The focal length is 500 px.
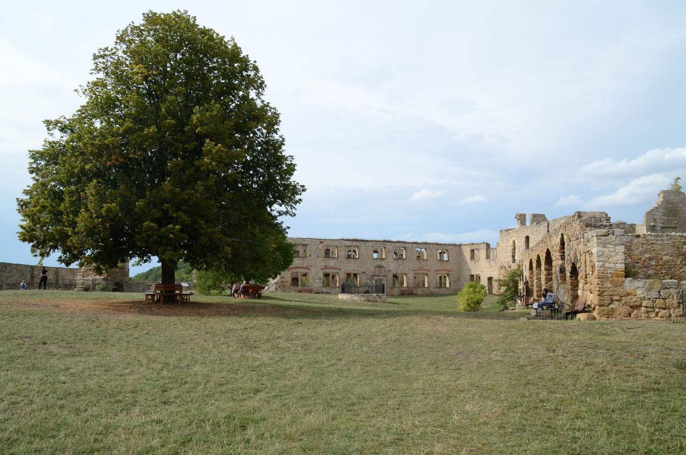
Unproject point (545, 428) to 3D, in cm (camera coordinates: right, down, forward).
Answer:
(208, 206, 513)

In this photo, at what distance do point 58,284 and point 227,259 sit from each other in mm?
17807

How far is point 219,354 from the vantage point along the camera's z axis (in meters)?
8.90

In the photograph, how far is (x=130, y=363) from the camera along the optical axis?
25.8 ft

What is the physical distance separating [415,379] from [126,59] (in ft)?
47.5

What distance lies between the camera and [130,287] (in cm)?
3077

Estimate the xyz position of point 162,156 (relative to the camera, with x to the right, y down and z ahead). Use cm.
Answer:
(-579, -227, 1603)

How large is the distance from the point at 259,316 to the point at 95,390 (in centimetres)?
875

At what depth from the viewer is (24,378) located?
6.64 m

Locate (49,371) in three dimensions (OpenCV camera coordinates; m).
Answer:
(-4.20, 2.05, 7.18)

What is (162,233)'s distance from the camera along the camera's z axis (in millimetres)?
14391

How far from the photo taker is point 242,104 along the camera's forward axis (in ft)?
54.2

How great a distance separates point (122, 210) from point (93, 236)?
1083 millimetres

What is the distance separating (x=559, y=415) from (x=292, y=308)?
1376cm

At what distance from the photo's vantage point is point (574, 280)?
17016 millimetres

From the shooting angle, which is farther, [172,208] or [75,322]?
[172,208]

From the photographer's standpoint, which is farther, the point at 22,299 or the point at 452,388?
the point at 22,299

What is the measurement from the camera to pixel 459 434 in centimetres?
500

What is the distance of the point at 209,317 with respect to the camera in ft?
47.0

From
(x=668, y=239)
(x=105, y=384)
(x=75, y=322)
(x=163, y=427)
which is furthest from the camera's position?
(x=668, y=239)

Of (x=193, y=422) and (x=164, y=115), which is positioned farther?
(x=164, y=115)

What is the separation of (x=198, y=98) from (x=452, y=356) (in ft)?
39.1

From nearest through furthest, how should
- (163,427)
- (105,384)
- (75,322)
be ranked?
(163,427) < (105,384) < (75,322)
